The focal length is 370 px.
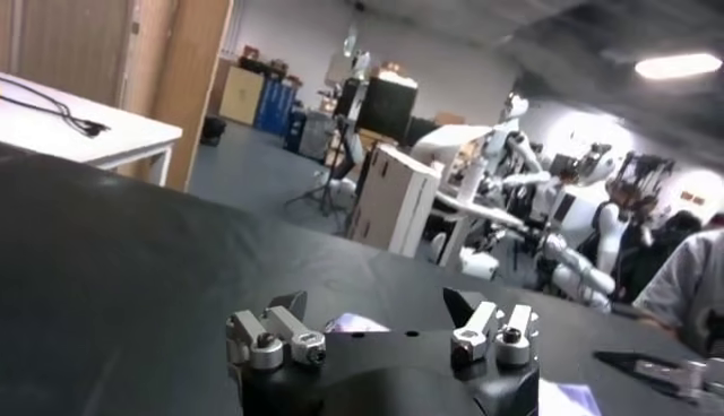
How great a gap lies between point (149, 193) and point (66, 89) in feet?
5.210

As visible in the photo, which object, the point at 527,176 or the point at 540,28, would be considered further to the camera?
the point at 540,28

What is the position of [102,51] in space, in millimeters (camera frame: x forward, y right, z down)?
(1605, -1137, -688)

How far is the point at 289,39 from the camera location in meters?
6.432

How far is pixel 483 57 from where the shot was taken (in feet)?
19.637

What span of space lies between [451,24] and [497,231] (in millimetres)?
4844

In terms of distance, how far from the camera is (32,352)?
9.58 inches

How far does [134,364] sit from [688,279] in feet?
4.472

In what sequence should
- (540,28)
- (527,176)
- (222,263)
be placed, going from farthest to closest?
(540,28) → (527,176) → (222,263)

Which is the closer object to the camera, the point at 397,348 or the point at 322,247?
the point at 397,348

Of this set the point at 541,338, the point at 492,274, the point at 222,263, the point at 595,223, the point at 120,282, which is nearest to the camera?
the point at 120,282

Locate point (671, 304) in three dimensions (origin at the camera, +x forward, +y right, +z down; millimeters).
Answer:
(1073, 901, 279)

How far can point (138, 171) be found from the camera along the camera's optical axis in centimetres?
209.8

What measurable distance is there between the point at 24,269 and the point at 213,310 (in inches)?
6.22

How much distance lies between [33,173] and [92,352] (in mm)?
367

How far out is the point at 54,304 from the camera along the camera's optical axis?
0.946 ft

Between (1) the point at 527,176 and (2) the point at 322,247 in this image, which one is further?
(1) the point at 527,176

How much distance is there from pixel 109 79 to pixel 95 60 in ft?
0.314

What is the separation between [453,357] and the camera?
0.162 m

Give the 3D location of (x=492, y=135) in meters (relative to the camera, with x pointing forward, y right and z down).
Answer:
(2.865, 1.005, -0.573)

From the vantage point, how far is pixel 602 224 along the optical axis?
1.782 metres

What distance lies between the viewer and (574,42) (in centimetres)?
574.0

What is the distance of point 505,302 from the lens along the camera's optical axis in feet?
2.031
